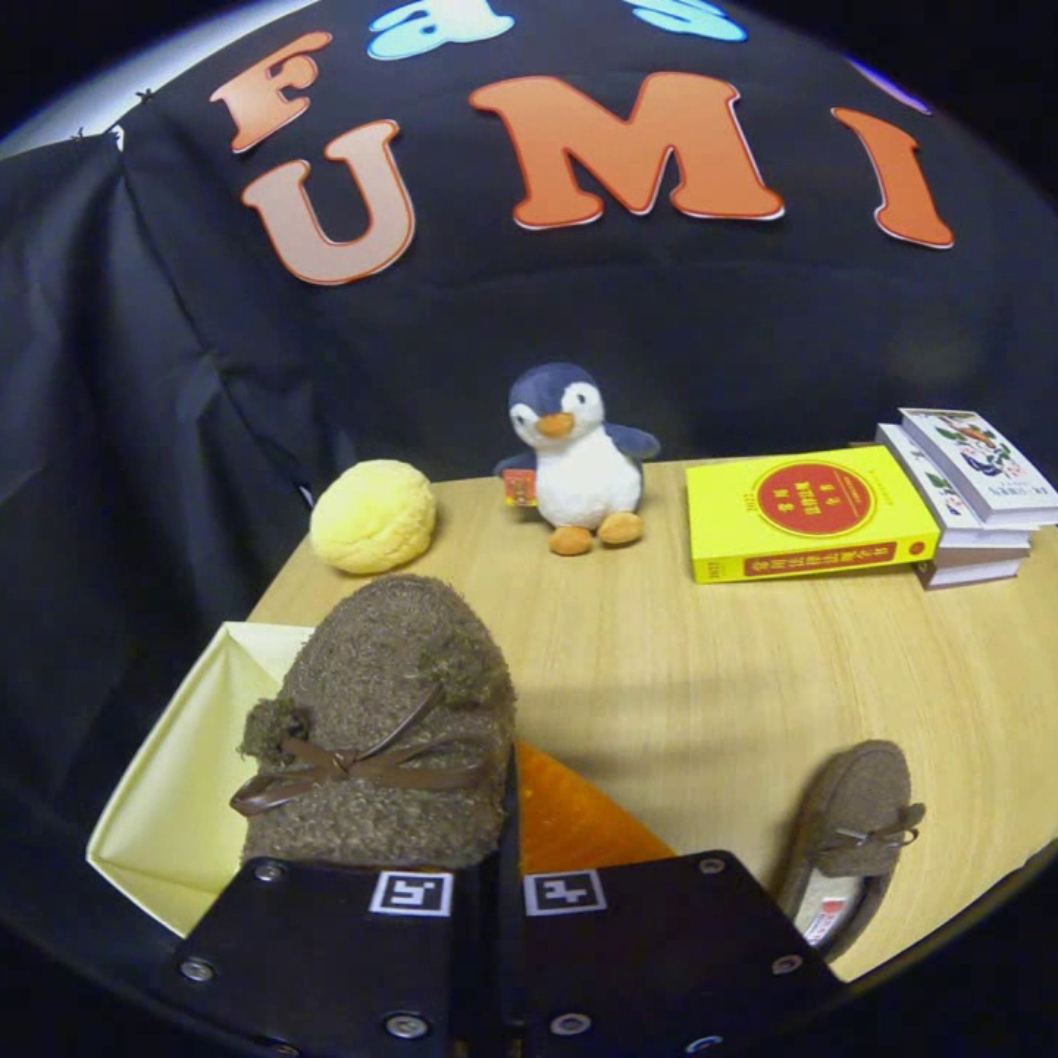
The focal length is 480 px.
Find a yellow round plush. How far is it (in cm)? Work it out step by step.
Pixel: (376, 509)
Opposite edges: (310, 517), (435, 517)
Size in the image = 435 − 310 = 125 px
Physical size ≈ 15.4 cm
Distance = focal length × physical size ÷ size in the image = 480 × 15.4 ÷ 125 = 59.1 cm
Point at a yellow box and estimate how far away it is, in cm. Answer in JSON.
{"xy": [820, 512], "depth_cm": 41.3}
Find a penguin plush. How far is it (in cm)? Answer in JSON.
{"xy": [585, 453], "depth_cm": 50.5}
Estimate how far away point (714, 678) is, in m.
0.372
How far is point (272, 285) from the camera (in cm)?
69.8
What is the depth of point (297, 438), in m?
0.941
